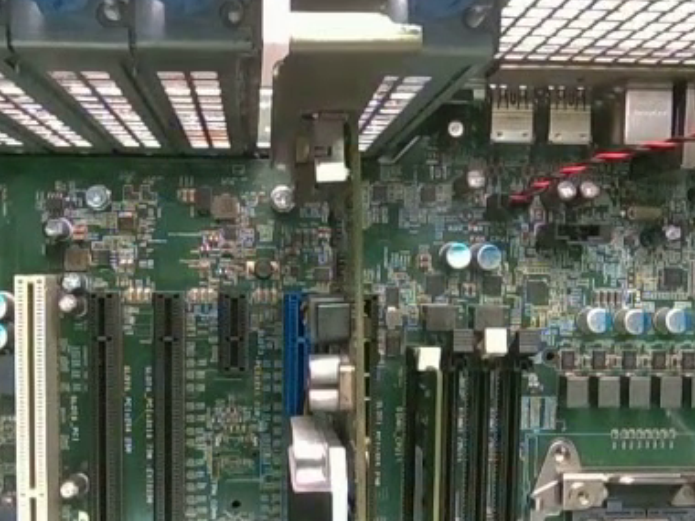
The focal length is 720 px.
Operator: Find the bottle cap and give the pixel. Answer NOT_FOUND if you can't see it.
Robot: NOT_FOUND
Operator: Report the depth value at the motherboard at pixel (178,233). A rough figure will do. Write numbers in words. Answer NOT_FOUND if you can't see it.
Robot: twenty-three centimetres
